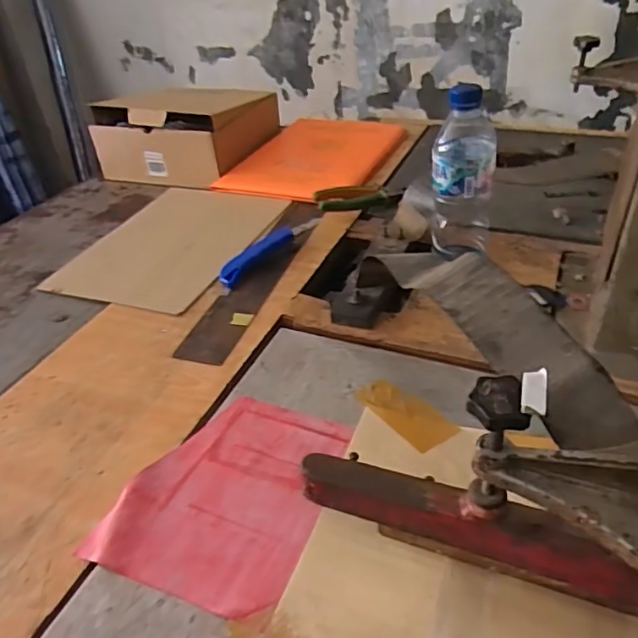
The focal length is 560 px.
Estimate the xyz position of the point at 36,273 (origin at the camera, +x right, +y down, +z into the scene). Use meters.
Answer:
(-0.402, -0.064, 0.802)

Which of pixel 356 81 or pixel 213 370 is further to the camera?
pixel 356 81

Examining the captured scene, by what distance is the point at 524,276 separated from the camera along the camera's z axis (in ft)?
2.302

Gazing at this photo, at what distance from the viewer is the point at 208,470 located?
0.488 m

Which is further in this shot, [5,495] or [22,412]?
[22,412]

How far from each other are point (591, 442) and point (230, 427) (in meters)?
0.310

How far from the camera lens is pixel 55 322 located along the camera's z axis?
27.27 inches

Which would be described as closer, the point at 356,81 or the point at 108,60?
the point at 356,81

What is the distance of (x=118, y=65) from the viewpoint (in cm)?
204.1

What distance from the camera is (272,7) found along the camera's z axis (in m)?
1.707

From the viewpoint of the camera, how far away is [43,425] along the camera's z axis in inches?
21.47

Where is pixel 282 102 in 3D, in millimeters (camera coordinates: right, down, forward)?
(-121, -710, 1849)

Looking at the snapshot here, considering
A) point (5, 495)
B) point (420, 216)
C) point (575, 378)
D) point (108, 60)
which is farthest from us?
point (108, 60)

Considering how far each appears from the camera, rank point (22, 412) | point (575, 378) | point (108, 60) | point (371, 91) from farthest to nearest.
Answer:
point (108, 60) → point (371, 91) → point (22, 412) → point (575, 378)

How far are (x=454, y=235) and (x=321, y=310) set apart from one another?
18.7 centimetres

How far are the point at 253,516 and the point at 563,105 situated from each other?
1478 mm

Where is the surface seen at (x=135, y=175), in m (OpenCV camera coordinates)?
(-0.341, -0.267, 1.048)

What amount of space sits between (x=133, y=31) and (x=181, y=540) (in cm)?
205.7

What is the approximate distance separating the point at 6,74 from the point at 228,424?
1.956 meters

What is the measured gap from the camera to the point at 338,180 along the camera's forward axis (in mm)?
953

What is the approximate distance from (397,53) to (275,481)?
146.4 cm

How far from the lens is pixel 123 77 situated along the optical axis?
2.061 metres

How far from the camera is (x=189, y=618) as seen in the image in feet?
1.268
